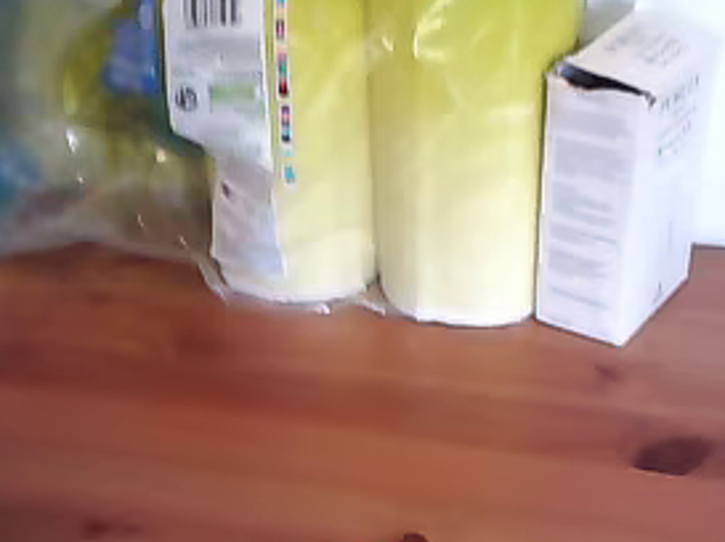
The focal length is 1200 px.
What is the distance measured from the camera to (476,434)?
2.008 ft

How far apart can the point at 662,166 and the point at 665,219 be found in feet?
0.133

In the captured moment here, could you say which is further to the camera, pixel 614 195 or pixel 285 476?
pixel 614 195

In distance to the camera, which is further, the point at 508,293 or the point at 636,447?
the point at 508,293

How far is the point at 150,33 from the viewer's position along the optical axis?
2.207 ft

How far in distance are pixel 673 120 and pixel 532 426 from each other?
177 mm

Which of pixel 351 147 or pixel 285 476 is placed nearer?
pixel 285 476

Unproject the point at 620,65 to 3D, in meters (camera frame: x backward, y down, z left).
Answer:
(-0.626, -0.105, -0.132)

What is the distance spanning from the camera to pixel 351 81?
0.658 metres

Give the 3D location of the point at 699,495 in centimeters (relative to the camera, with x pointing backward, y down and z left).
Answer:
(-56.2, 10.5, -15.8)

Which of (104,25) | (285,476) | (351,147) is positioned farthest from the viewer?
(104,25)

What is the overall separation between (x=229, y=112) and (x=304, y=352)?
5.57 inches

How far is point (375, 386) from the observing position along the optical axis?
25.71 inches

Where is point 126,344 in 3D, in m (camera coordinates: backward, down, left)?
(-0.703, 0.043, 0.139)

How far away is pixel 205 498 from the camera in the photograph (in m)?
0.574

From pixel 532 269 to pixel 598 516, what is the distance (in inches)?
7.22

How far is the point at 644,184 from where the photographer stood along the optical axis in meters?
0.635

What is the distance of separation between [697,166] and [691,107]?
1.93 inches

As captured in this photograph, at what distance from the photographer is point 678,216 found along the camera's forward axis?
693mm

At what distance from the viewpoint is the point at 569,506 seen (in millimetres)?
560

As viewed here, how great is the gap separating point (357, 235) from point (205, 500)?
8.18 inches

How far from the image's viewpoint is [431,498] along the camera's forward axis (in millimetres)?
568

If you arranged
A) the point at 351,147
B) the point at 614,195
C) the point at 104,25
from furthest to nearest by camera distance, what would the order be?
the point at 104,25 → the point at 351,147 → the point at 614,195
